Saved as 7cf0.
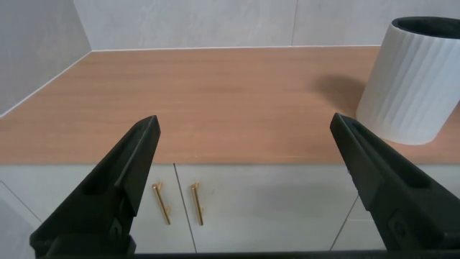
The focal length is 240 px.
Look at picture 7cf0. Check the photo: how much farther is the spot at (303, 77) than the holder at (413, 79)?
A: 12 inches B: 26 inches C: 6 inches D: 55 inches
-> A
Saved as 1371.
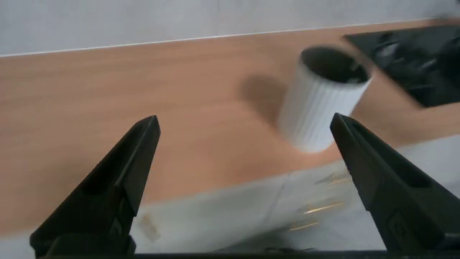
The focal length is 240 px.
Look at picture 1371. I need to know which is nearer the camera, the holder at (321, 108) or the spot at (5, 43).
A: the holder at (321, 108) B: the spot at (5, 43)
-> A
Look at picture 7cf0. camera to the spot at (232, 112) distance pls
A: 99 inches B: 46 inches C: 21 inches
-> C
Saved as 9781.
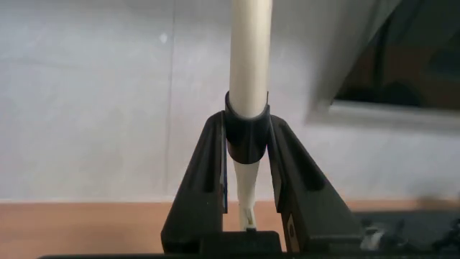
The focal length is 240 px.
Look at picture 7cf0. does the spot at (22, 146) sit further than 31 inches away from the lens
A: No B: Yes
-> A
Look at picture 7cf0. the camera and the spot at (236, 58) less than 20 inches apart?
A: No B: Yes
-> A
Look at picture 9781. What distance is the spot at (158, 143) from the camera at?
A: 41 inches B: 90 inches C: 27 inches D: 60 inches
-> C
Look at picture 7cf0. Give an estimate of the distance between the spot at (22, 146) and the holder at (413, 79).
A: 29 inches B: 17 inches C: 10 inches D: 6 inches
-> A
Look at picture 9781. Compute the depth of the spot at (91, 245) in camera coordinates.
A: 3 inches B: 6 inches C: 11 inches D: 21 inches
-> D
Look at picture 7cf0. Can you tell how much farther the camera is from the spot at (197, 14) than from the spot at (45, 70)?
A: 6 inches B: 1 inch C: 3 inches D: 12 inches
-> A
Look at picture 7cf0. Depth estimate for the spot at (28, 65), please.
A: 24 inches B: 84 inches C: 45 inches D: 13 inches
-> A
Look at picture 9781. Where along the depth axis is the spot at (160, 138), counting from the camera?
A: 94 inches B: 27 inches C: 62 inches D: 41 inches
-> B
